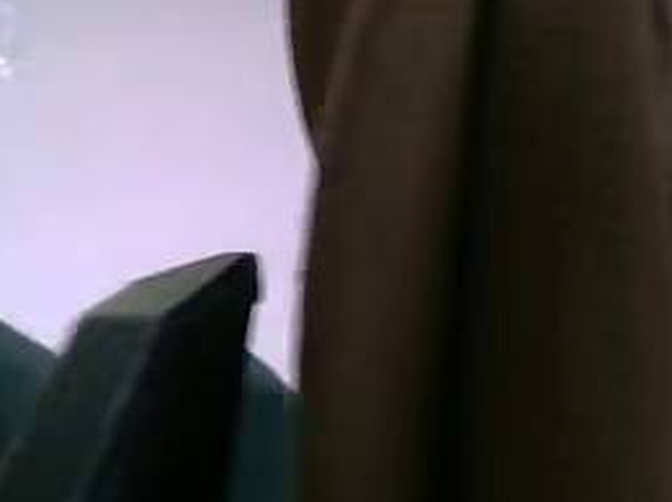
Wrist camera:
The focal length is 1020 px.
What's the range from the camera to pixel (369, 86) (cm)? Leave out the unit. 8.2
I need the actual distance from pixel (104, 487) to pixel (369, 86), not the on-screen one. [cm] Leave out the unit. 3.8
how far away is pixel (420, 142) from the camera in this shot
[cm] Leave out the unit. 8.0
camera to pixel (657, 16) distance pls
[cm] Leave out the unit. 8.5
